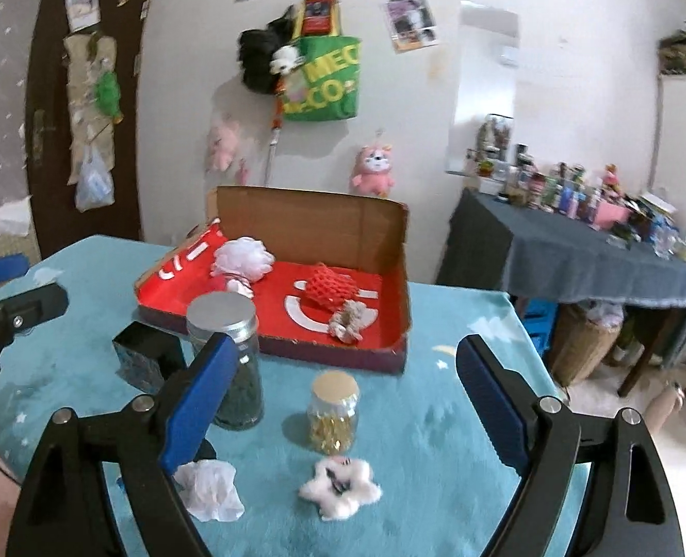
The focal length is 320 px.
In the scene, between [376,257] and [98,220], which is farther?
[98,220]

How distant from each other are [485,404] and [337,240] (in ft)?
1.629

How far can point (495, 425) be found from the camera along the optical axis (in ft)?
0.254

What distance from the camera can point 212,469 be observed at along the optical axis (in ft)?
0.664

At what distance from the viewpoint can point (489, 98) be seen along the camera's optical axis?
1179 mm

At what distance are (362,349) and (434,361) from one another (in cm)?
11.3

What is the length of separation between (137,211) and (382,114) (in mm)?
1555

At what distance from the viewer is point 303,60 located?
3.470 feet

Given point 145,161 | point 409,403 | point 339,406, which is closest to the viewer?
point 339,406

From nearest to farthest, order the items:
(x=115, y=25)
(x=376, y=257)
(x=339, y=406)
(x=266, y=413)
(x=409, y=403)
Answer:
(x=339, y=406) < (x=266, y=413) < (x=409, y=403) < (x=376, y=257) < (x=115, y=25)

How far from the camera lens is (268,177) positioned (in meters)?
1.433

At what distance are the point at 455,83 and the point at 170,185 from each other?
1611 millimetres

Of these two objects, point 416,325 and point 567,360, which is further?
point 567,360

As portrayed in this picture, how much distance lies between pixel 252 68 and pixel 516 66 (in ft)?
3.981

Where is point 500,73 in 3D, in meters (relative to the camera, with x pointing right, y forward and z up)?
(0.735, 1.112, 0.930)

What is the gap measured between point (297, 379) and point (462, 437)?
7.49 inches

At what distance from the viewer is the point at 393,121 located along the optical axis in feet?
4.280

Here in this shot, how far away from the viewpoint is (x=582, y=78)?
3.322 feet

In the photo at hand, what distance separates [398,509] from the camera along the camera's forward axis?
212 mm

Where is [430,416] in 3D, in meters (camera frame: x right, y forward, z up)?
(0.092, 0.307, -0.148)

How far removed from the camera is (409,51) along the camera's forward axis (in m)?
1.139

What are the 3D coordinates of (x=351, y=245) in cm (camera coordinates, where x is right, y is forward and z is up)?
(1.5, 56.8, 6.0)

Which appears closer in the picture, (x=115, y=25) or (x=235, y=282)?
(x=235, y=282)
